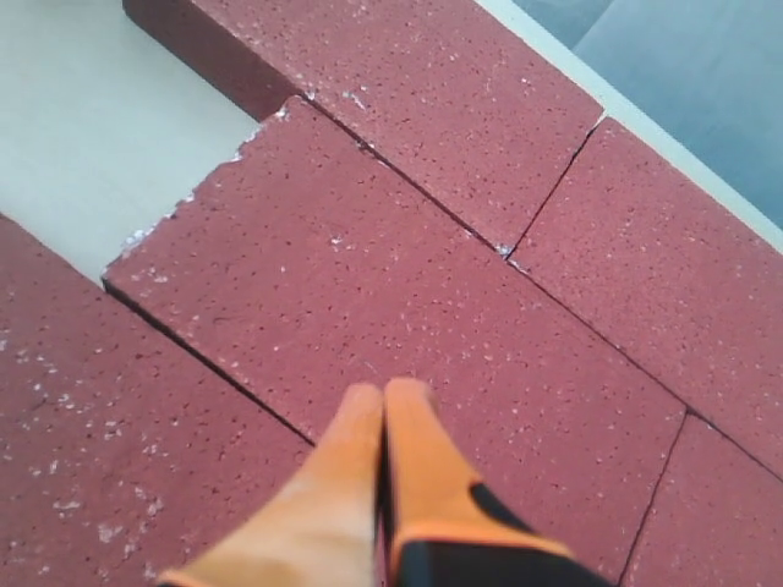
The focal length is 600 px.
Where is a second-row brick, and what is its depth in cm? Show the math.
Position in the image: (404, 307)
Endpoints: (195, 188), (638, 519)
Apparent size = √((638 − 195)² + (519 − 188)²) = 553 px
Actual size ≈ 23.1 cm
Distance from the camera = focal length × actual size / apparent size = 600 × 23.1 / 553 = 25.1 cm
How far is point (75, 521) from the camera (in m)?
0.197
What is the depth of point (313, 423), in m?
0.230
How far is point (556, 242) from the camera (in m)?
0.292
